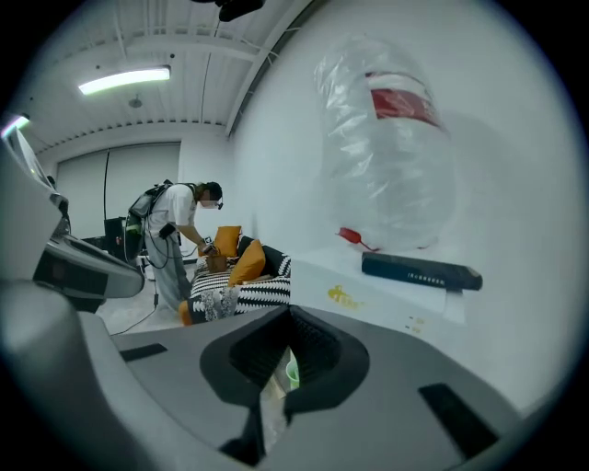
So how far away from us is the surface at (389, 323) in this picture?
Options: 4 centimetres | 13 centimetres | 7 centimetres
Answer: 13 centimetres
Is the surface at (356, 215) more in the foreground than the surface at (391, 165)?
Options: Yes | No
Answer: No
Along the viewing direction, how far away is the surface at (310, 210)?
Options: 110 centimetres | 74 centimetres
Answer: 74 centimetres
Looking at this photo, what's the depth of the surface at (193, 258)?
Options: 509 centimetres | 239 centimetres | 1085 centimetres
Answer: 239 centimetres
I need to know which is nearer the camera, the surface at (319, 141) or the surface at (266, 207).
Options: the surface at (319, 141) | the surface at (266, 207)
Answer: the surface at (319, 141)
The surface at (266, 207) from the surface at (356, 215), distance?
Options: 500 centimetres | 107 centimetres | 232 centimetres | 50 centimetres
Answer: 107 centimetres
